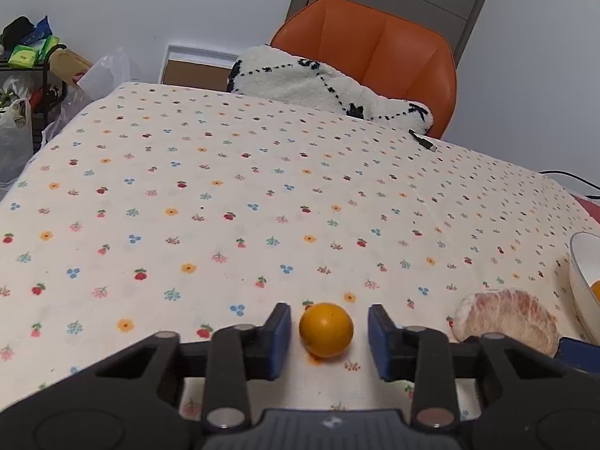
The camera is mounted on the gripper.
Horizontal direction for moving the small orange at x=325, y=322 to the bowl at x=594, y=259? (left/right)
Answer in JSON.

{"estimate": "right"}

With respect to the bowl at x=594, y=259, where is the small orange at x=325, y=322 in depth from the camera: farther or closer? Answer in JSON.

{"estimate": "closer"}

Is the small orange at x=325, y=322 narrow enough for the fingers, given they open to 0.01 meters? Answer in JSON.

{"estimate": false}

